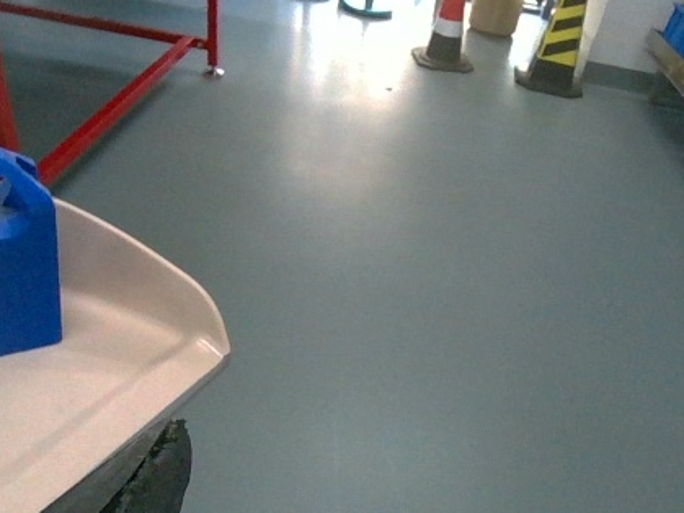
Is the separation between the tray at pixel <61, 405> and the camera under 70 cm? Yes
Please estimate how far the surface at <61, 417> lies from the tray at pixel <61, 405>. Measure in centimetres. Roughly 0.8 cm in a straight line.
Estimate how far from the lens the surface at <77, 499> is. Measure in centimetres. Approximately 8.3 cm.
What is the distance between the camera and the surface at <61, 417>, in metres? Around 0.288 m.
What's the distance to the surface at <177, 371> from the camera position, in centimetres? I'd estimate 31.4 cm.
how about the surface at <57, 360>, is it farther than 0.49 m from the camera No
